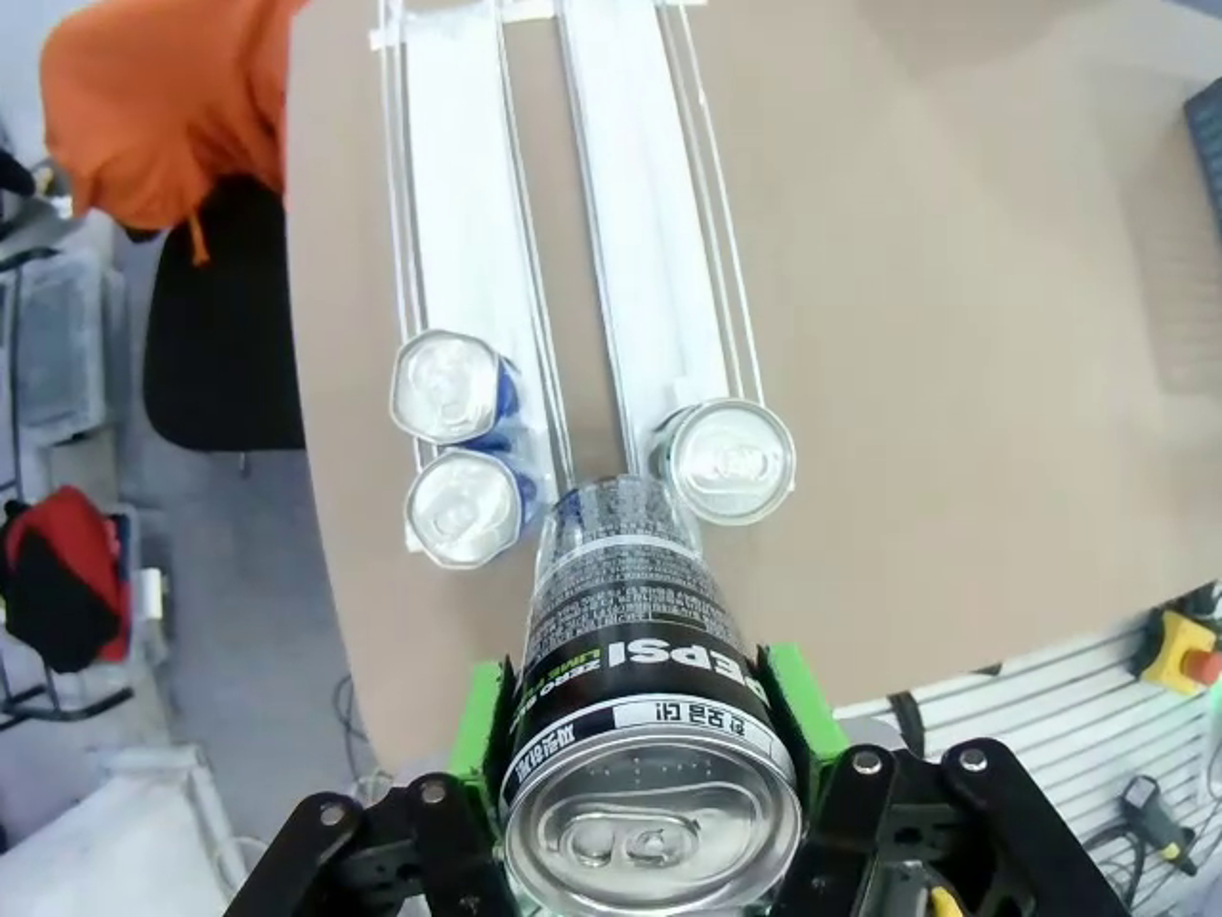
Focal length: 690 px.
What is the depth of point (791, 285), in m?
0.434
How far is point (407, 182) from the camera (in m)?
0.416
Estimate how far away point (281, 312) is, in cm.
89.3
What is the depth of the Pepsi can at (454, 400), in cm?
29.8
